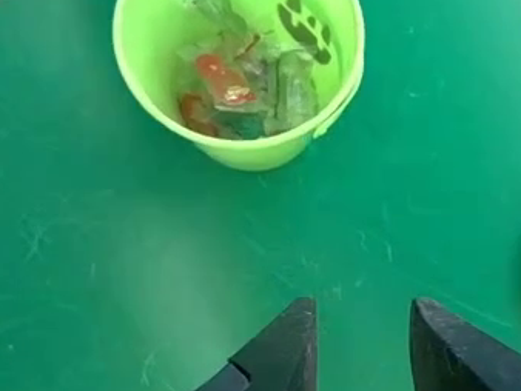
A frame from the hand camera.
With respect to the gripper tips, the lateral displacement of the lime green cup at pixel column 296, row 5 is 3.3 cm to the left.
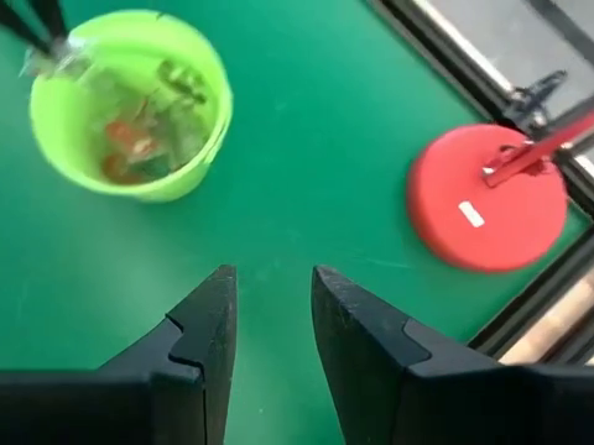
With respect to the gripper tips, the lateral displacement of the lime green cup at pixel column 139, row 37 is 10.0 cm to the left.
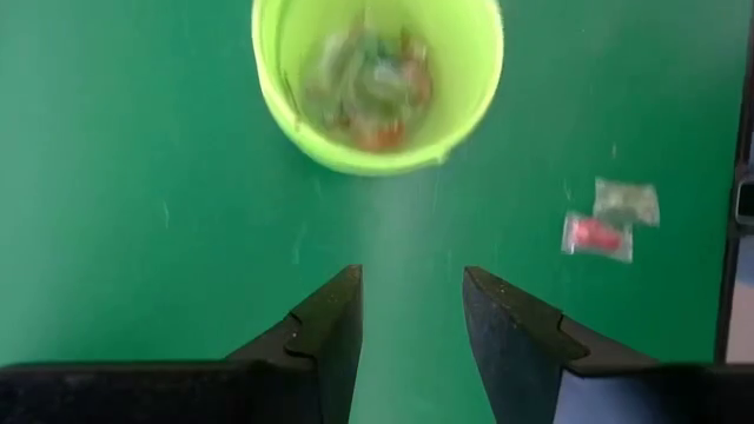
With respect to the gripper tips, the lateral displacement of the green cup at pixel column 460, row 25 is 4.1 cm to the right.
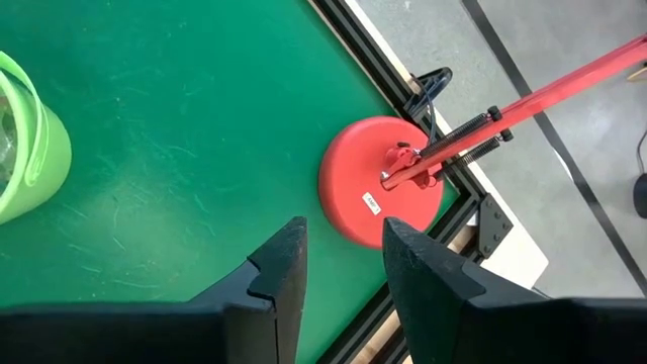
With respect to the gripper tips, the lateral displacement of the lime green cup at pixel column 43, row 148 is 18.0 cm to the left.
